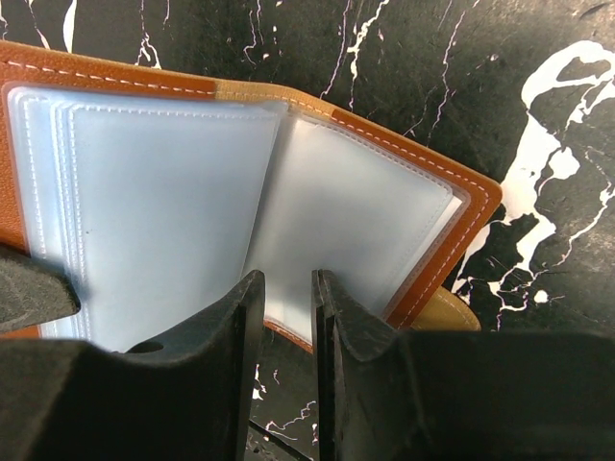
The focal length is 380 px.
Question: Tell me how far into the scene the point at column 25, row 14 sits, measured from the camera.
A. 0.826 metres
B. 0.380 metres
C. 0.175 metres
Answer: C.

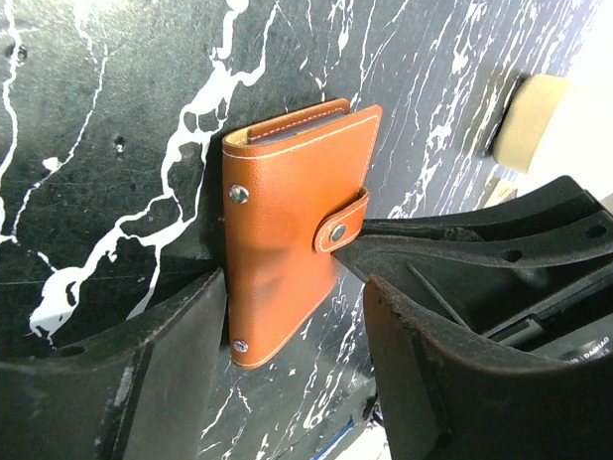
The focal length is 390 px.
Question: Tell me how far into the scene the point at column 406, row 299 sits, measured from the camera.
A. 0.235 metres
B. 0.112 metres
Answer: B.

